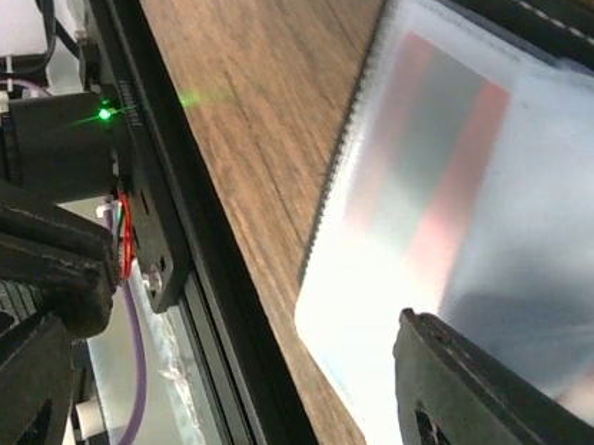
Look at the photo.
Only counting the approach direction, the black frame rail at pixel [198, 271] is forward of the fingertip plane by 135 millimeters.
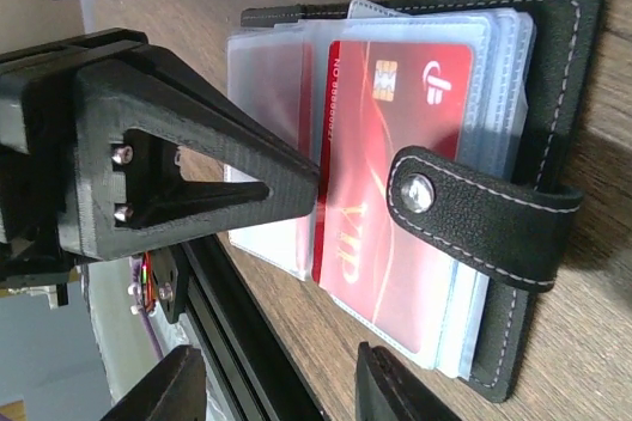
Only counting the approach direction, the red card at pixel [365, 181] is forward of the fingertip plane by 63 millimeters.
